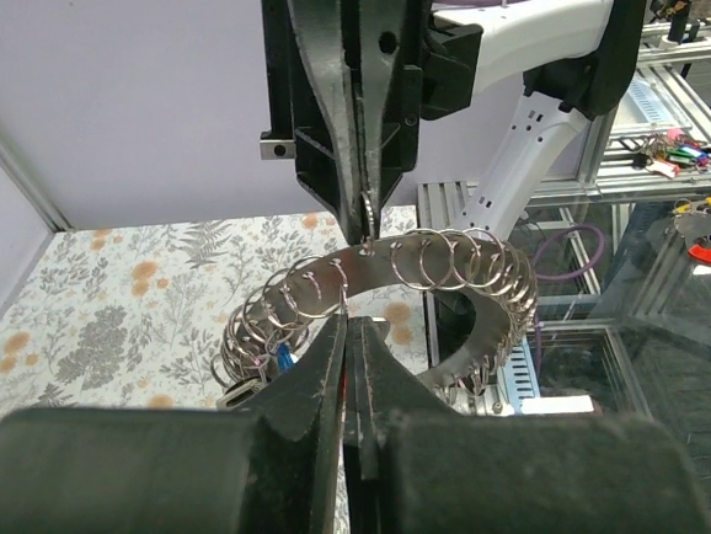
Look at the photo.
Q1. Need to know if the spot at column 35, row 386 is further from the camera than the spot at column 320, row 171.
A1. Yep.

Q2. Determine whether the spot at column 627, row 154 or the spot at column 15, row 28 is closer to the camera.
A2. The spot at column 15, row 28.

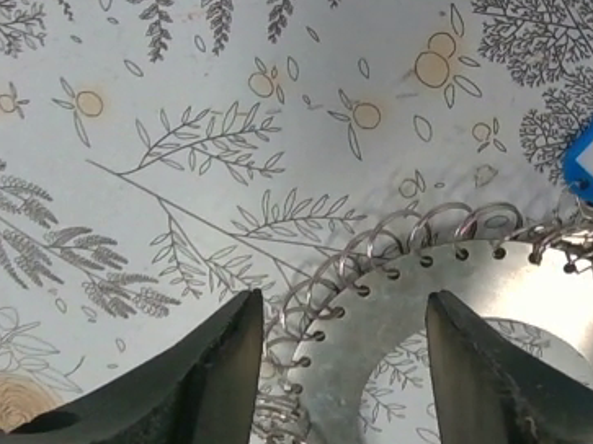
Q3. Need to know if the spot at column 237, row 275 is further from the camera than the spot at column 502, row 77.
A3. Yep.

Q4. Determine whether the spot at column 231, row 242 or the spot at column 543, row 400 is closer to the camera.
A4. The spot at column 543, row 400.

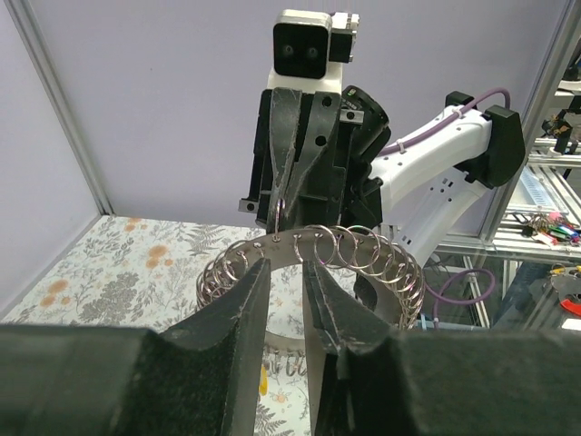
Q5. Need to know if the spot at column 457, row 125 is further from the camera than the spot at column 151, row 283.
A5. Nope.

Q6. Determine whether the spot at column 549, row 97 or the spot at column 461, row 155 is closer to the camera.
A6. The spot at column 461, row 155.

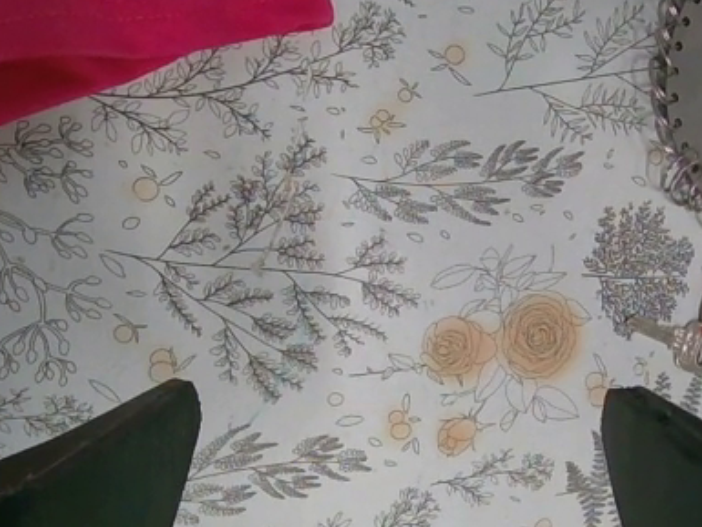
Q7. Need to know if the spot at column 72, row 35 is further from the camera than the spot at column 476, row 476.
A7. Nope.

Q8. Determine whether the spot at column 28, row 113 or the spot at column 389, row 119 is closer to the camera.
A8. The spot at column 28, row 113.

